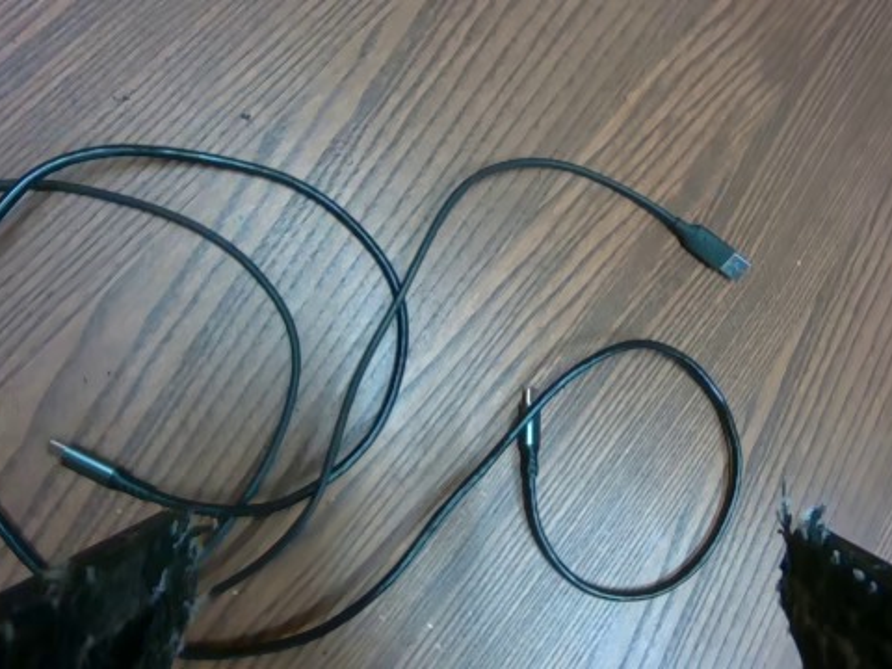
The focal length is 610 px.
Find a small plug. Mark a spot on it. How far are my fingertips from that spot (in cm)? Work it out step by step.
Where the fingertips would meet: at (491, 549), depth: about 9.5 cm
Small plug: at (705, 244), depth: about 33.1 cm
Forward = object depth - fingertip depth = 33.1 - 9.5 = 23.6 cm
Right of the fingertips: about 11.5 cm
Down from the fingertips: about -8.4 cm
Total distance = sqrt(forward^2 + right^2 + down^2) = sqrt(23.6^2 + 11.5^2 + (-8.4)^2) = 27.6 cm
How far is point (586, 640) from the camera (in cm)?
30.2
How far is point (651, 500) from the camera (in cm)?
31.8
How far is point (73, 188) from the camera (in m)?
0.251
